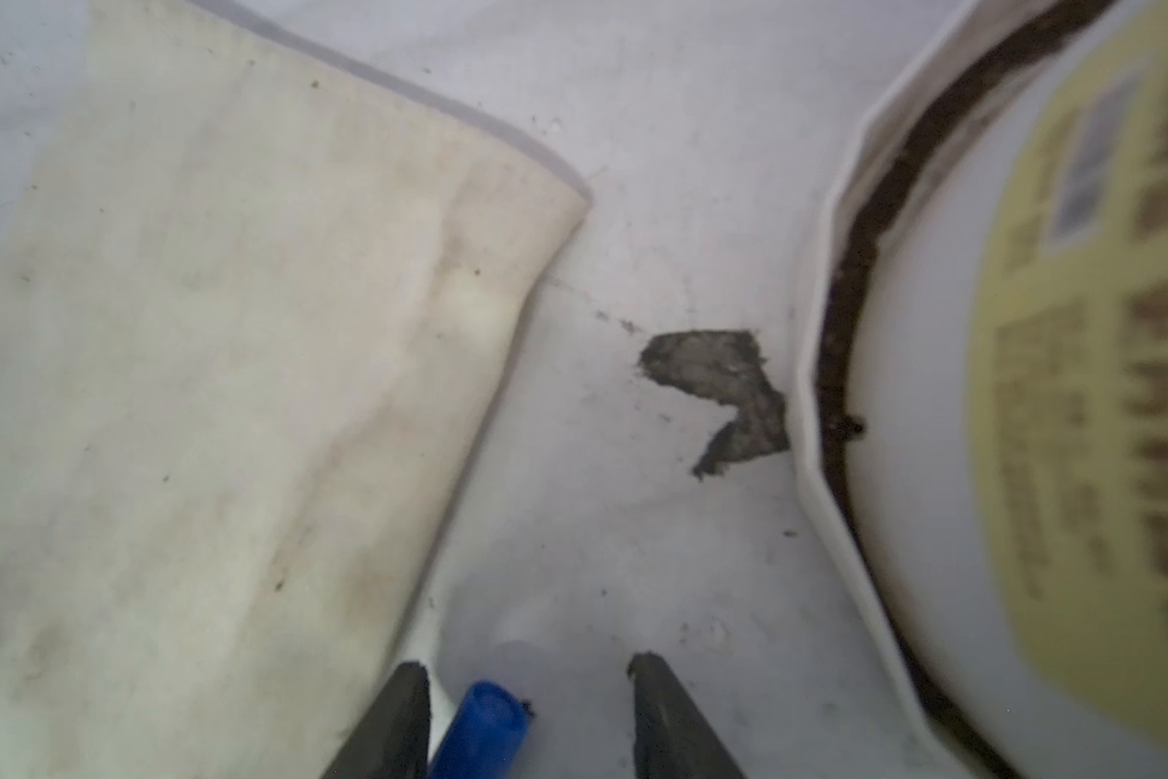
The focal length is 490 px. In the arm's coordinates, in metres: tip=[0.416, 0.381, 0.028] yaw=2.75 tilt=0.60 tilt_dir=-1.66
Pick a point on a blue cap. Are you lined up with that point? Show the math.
Blue cap: pixel (477, 754)
Where the gripper would land if it went straight down: (525, 668)
Offset right in the image ≈ -0.007 m
Offset up in the image ≈ -0.012 m
Image right, in the arm's axes = (cos(yaw), sin(yaw)) = (cos(2.75), sin(2.75)) = (-0.924, 0.382)
Image up, in the arm's axes = (-sin(yaw), cos(yaw)) = (-0.382, -0.924)
Move = offset right × image right + offset up × image up = -0.007 × (-0.924, 0.382) + (-0.012) × (-0.382, -0.924) = (0.011, 0.008) m
Goal = tip + move = (0.416, 0.381) + (0.011, 0.008) = (0.427, 0.389) m
Distance to move = √(0.011² + 0.008²) = 0.014 m
Lined up (within 0.02 m)? 0.014 < 0.02, so yes
